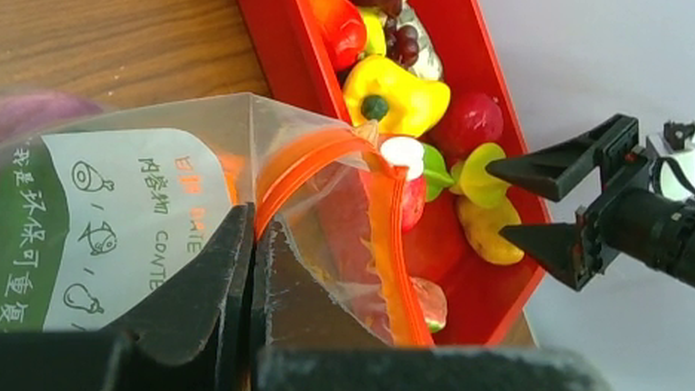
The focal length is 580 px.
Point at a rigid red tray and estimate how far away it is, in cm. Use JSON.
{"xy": [486, 293], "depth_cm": 57.7}
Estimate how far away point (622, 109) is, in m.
0.648
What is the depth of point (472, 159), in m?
0.572
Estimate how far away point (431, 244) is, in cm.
60.1
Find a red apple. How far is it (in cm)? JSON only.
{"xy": [474, 119], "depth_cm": 59.4}
